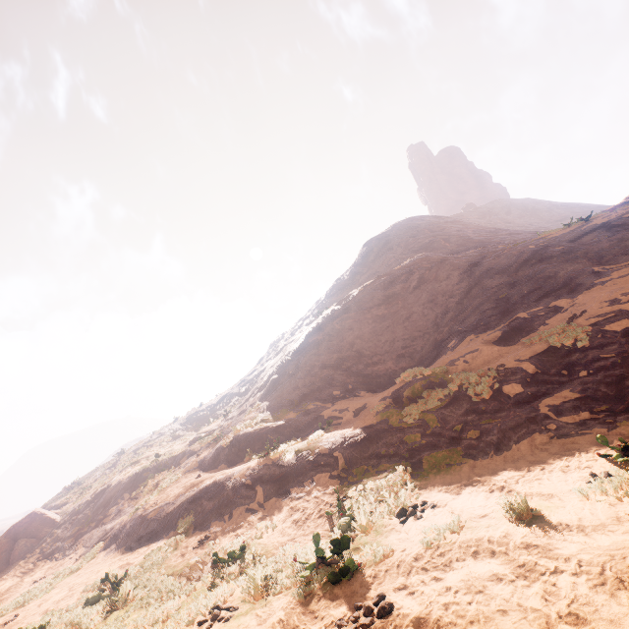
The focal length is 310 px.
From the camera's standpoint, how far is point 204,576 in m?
7.48

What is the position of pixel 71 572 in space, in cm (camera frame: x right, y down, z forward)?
(-1022, 1084, 1322)

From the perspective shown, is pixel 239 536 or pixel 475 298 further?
pixel 475 298

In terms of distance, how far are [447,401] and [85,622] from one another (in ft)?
35.0

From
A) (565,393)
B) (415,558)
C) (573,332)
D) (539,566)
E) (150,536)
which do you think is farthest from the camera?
(150,536)

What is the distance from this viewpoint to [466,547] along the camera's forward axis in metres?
4.61

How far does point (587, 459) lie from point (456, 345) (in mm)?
8775

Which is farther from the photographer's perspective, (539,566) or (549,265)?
(549,265)

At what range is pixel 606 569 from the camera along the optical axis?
3307 mm

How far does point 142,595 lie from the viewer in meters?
7.85

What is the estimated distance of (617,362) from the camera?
288 inches

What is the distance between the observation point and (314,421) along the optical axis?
14.1 meters

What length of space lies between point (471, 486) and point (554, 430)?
2251 mm

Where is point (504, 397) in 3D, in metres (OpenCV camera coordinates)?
(5.14, 2.24, 8.50)

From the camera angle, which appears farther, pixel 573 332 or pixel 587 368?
pixel 573 332

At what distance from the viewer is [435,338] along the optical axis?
16469 mm

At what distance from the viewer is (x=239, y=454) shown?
14711 millimetres

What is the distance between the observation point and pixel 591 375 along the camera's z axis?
24.5ft

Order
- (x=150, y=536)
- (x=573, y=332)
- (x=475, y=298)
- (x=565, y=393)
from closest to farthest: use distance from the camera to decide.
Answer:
1. (x=565, y=393)
2. (x=573, y=332)
3. (x=150, y=536)
4. (x=475, y=298)

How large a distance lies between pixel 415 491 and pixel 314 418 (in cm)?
755

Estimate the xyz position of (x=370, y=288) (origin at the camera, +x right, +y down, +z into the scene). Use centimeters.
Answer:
(389, -182, 2203)

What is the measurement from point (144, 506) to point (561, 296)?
1991 cm

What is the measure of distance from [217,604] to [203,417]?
29916mm
